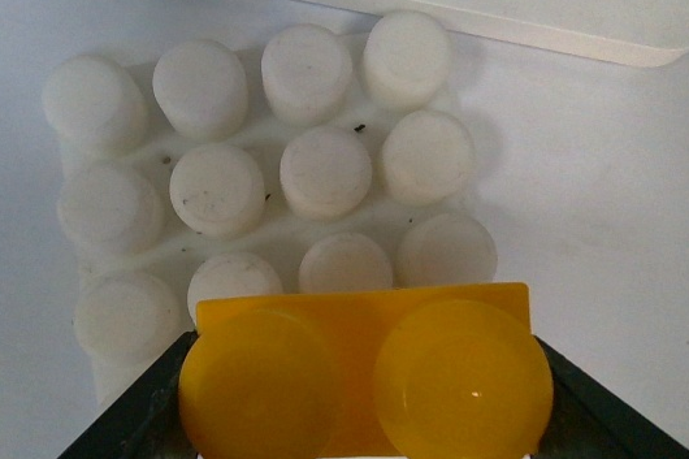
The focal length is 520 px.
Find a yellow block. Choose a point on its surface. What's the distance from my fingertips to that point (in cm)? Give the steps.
Where the fingertips would meet: pixel (362, 354), depth ≈ 10.2 cm
Yellow block: pixel (433, 375), depth ≈ 7.6 cm
Ahead = object depth - fingertip depth = 7.6 - 10.2 = -2.6 cm
Right of the fingertips ≈ 0.8 cm
Down from the fingertips ≈ -0.1 cm
Distance = √(ahead² + right² + down²) = √((-2.6)² + 0.8² + (-0.1)²) = 2.7 cm
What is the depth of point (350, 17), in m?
0.18
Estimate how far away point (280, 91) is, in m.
0.15
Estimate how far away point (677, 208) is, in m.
0.18
